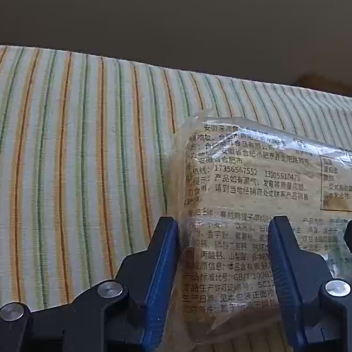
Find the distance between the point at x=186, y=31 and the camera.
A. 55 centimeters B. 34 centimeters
A
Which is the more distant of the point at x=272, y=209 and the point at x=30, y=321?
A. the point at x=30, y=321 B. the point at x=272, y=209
B
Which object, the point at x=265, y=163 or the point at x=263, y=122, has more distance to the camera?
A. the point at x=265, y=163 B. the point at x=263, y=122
B
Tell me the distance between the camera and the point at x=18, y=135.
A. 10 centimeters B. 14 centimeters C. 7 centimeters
B
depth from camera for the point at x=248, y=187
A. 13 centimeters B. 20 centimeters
A
